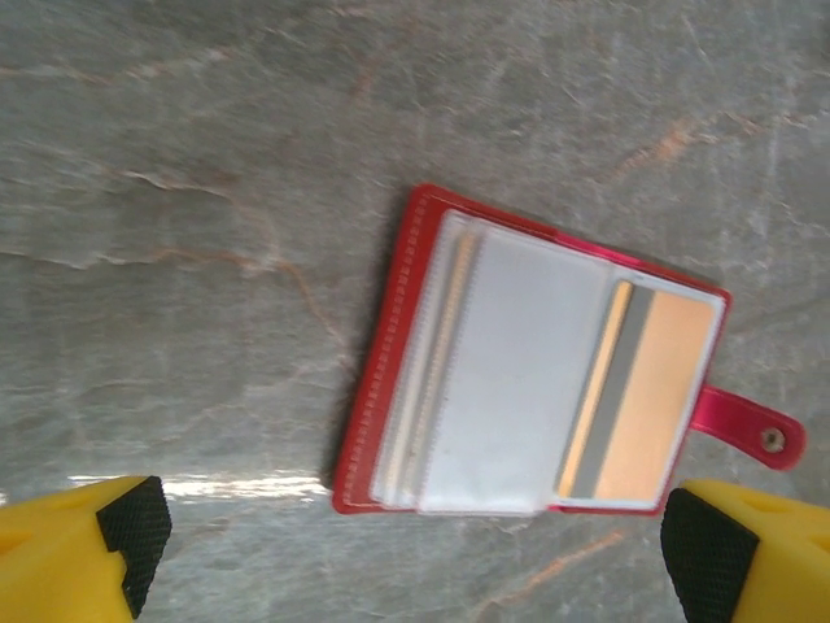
forward TCP travel left to the red card holder seen at x=474, y=265: 8.0 centimeters
wrist frame vert delta from the gripper's centerline to the red card holder seen at x=474, y=265: 1.6 centimeters up
the red card holder seen at x=474, y=265 horizontal side vs hand: Right
